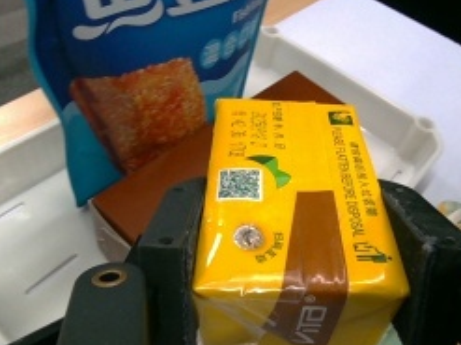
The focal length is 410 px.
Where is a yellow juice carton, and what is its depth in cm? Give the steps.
Position in the image: (303, 286)
Edge pixels: (196, 262), (400, 262)
Size in the image = 400 - 196 = 204 px
Physical size ≈ 4.0 cm
Distance = focal length · physical size / size in the image = 410 · 4.0 / 204 = 8.0 cm
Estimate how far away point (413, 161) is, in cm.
34.0
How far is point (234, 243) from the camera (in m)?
0.08
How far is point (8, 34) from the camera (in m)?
1.45
